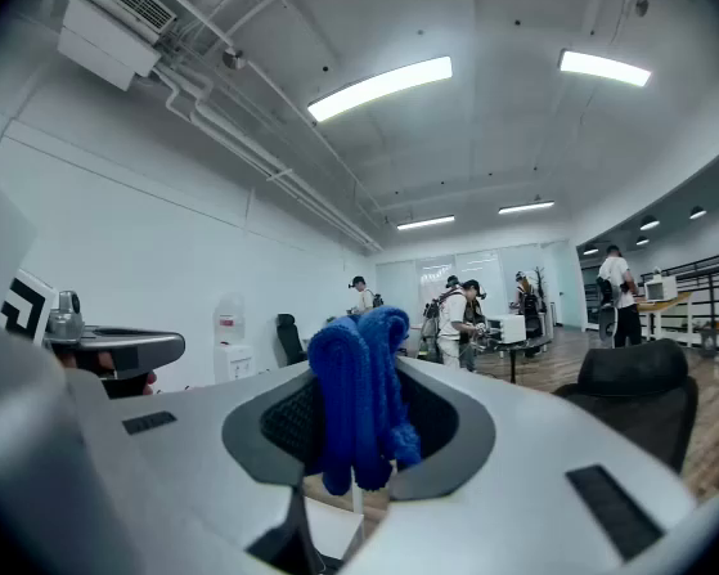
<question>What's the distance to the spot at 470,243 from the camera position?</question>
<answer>436.7cm</answer>
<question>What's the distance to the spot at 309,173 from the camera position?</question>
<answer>298.1cm</answer>
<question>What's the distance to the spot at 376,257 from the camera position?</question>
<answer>557.0cm</answer>
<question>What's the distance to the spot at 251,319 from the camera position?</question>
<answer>221.6cm</answer>
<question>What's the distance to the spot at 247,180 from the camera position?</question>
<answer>219.4cm</answer>
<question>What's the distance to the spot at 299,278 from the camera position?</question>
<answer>305.6cm</answer>
